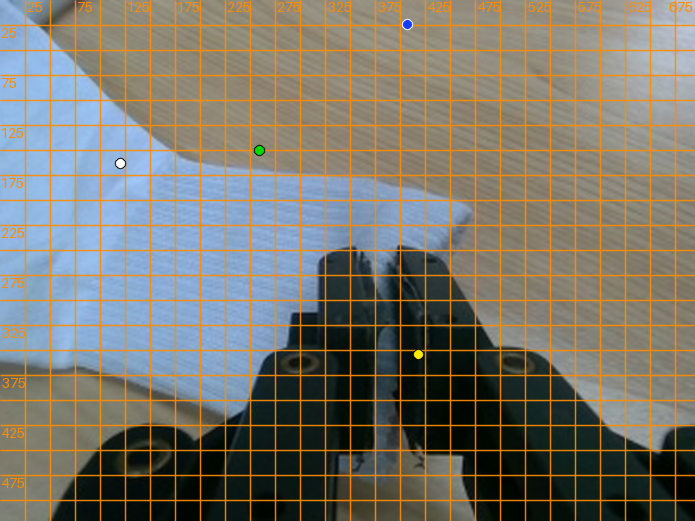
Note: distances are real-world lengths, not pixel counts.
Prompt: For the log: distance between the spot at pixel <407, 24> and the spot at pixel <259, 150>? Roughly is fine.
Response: About 8 centimetres.

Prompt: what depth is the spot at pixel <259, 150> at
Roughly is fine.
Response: About 17 centimetres.

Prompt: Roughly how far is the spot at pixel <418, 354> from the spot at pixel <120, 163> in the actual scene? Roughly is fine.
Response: About 14 centimetres.

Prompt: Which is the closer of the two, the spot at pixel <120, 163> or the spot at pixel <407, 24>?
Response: The spot at pixel <120, 163>.

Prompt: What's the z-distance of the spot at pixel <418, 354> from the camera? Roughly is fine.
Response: About 8 centimetres.

